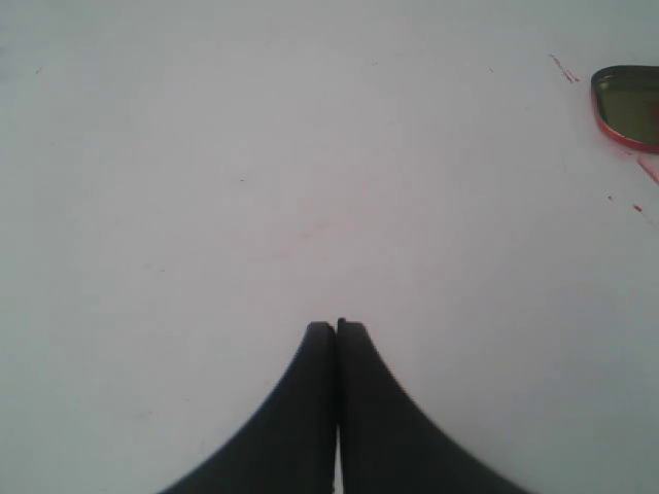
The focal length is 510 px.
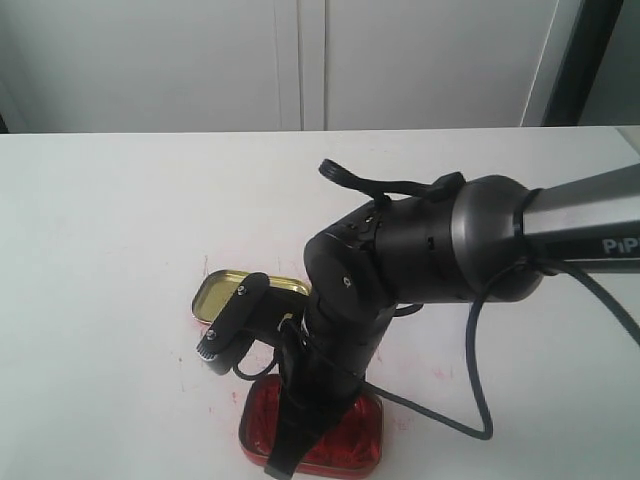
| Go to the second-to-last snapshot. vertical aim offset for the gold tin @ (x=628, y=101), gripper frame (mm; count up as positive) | 26 |
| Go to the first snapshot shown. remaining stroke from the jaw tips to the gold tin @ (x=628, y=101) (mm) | 274 |
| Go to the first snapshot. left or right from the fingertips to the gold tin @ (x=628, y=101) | right |
